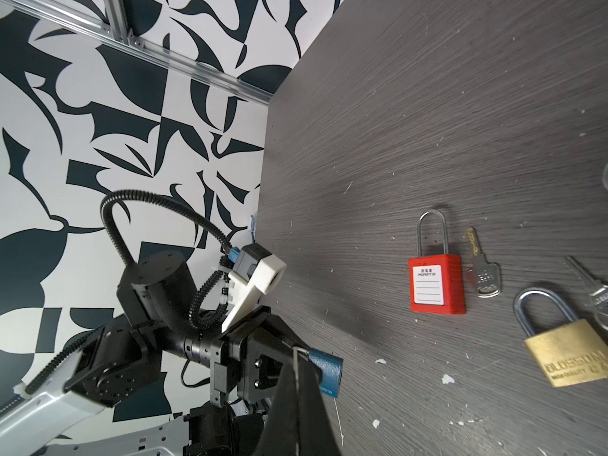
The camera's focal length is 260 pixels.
What distance is point [139, 124] from the camera at?
Answer:
about 0.684 m
distance point [311, 148] and point [139, 124]
Answer:
about 0.509 m
Camera-to-point [85, 363] range?
Answer:
about 0.289 m
